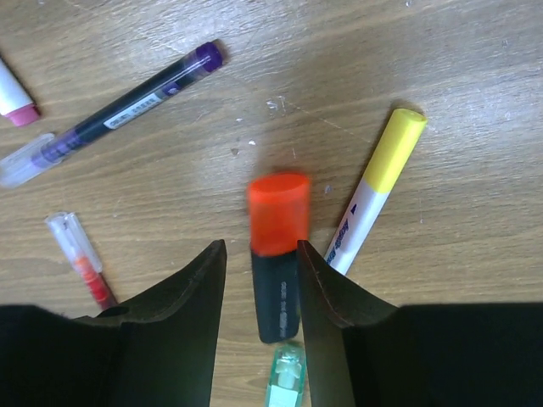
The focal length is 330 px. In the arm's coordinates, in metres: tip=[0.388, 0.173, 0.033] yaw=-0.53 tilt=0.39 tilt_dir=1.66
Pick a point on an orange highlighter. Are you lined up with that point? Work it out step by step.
Orange highlighter: at (277, 197)
Going straight down, the gripper lands at: (260, 249)
Offset right in the image ~ 0.008 m
Offset up in the image ~ 0.027 m
Image right, in the arm's axes = (cos(yaw), sin(yaw)) = (cos(-0.53), sin(-0.53)) = (0.863, -0.506)
Image up, in the arm's axes = (-sin(yaw), cos(yaw)) = (0.506, 0.863)
Move = offset right * image right + offset up * image up = 0.008 * (0.863, -0.506) + 0.027 * (0.506, 0.863) = (0.021, 0.019) m
Target = tip + move = (0.388, 0.173) + (0.021, 0.019) = (0.409, 0.192) m
Length of the move = sqrt(0.021**2 + 0.019**2) = 0.028 m
Lined up (within 0.02 m)? 0.028 >= 0.02, so no
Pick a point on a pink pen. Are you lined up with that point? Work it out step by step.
Pink pen: at (18, 106)
Going straight down, the gripper lands at: (260, 249)
Offset right in the image ~ -0.112 m
Offset up in the image ~ 0.057 m
Image right, in the arm's axes = (cos(yaw), sin(yaw)) = (cos(-0.53), sin(-0.53)) = (0.863, -0.506)
Image up, in the arm's axes = (-sin(yaw), cos(yaw)) = (0.506, 0.863)
Move = offset right * image right + offset up * image up = -0.112 * (0.863, -0.506) + 0.057 * (0.506, 0.863) = (-0.068, 0.106) m
Target = tip + move = (0.388, 0.173) + (-0.068, 0.106) = (0.320, 0.279) m
Length of the move = sqrt((-0.068)**2 + 0.106**2) = 0.126 m
Lined up (within 0.02 m)? 0.126 >= 0.02, so no
